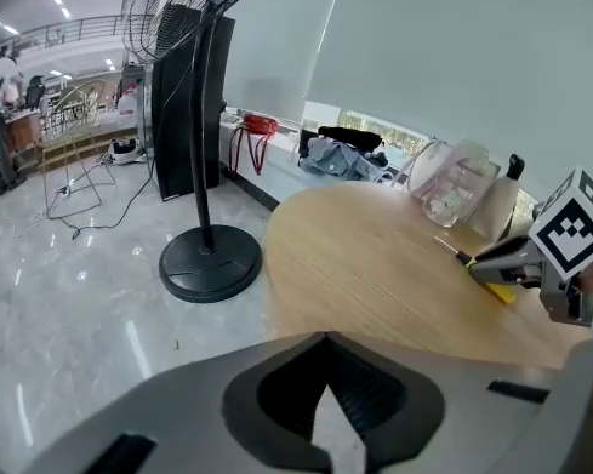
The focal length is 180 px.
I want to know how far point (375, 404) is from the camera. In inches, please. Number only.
2.3
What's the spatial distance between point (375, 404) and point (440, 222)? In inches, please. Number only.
14.9
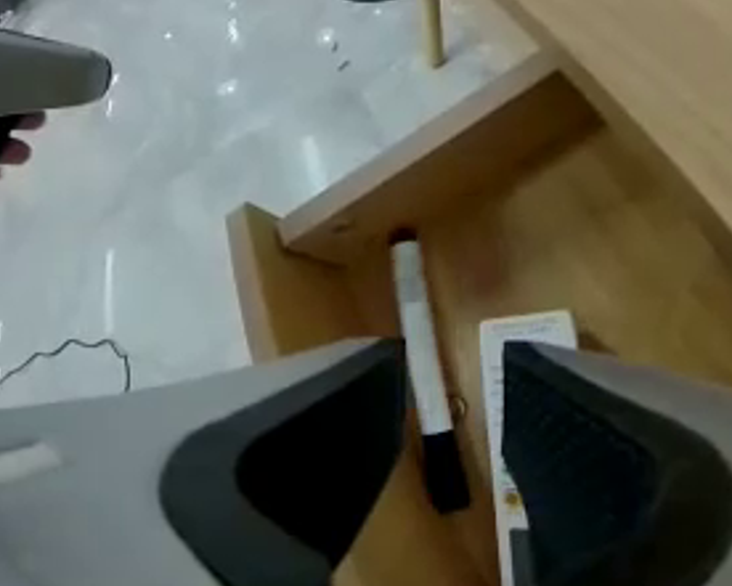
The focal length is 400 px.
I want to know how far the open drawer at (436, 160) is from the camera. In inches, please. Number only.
6.9
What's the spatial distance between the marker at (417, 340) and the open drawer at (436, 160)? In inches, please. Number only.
3.7
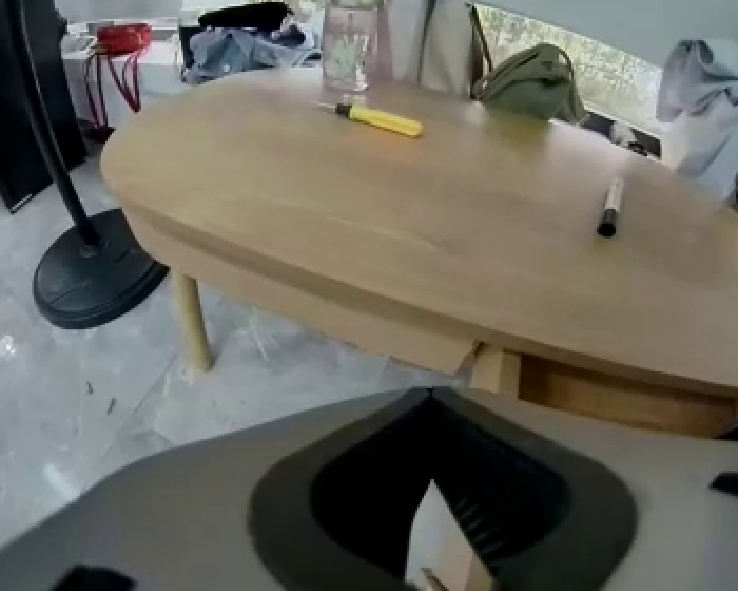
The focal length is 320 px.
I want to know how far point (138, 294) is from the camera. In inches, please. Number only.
27.1
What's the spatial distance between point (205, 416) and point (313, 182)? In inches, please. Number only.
19.7
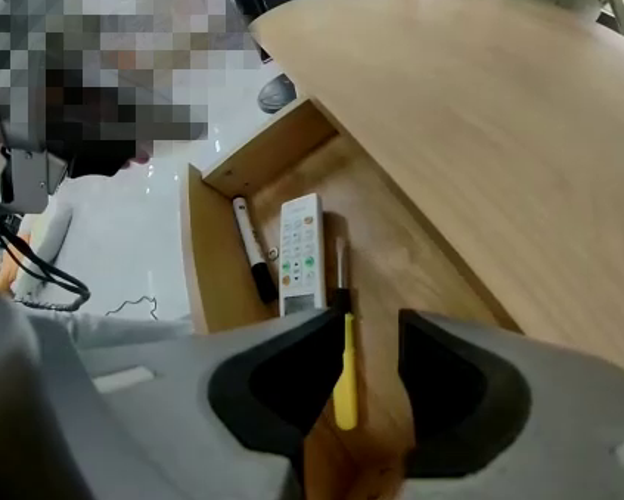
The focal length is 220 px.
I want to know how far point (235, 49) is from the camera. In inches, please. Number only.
64.4
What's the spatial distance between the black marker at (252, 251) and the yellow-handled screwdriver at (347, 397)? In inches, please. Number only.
6.5
